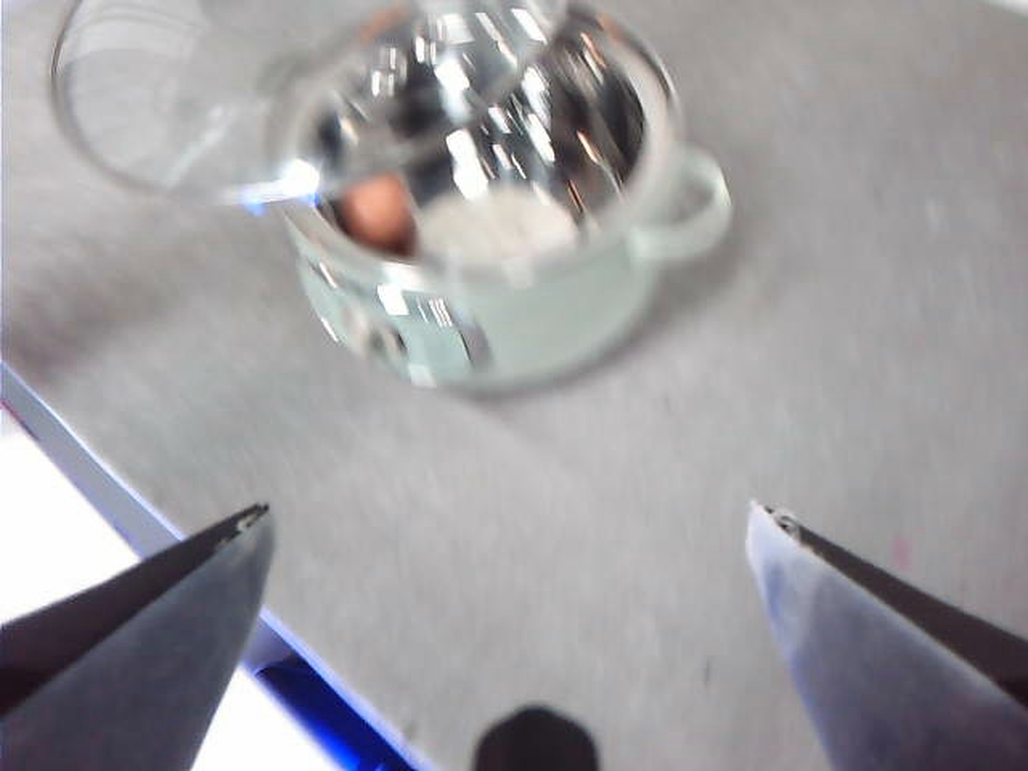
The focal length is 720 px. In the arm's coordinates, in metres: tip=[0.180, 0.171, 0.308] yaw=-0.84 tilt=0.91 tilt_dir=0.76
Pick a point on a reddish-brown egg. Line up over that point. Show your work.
Reddish-brown egg: pixel (381, 211)
Where the gripper would land: (545, 716)
Error right in the picture ≈ -0.099 m
Error up in the picture ≈ 0.279 m
Picture right, in the arm's axes = (cos(yaw), sin(yaw)) = (cos(-0.84), sin(-0.84)) = (0.667, -0.745)
Picture up, in the arm's axes = (-sin(yaw), cos(yaw)) = (0.745, 0.667)
Move = error right × picture right + error up × picture up = -0.099 × (0.667, -0.745) + 0.279 × (0.745, 0.667) = (0.142, 0.260) m
Goal = tip + move = (0.180, 0.171) + (0.142, 0.260) = (0.322, 0.431) m
Length of the move = √(0.142² + 0.260²) = 0.296 m
Already lined up (within 0.02 m)? 0.296 ≥ 0.02, so no
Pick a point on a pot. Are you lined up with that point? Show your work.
Pot: pixel (514, 307)
Where the gripper would land: (545, 716)
Error right in the picture ≈ -0.013 m
Error up in the picture ≈ 0.183 m
Picture right, in the arm's axes = (cos(yaw), sin(yaw)) = (cos(-0.84), sin(-0.84)) = (0.667, -0.745)
Picture up, in the arm's axes = (-sin(yaw), cos(yaw)) = (0.745, 0.667)
Move = error right × picture right + error up × picture up = -0.013 × (0.667, -0.745) + 0.183 × (0.745, 0.667) = (0.128, 0.132) m
Goal = tip + move = (0.180, 0.171) + (0.128, 0.132) = (0.308, 0.303) m
Length of the move = √(0.128² + 0.132²) = 0.184 m
Lined up (within 0.02 m)? 0.184 ≥ 0.02, so no
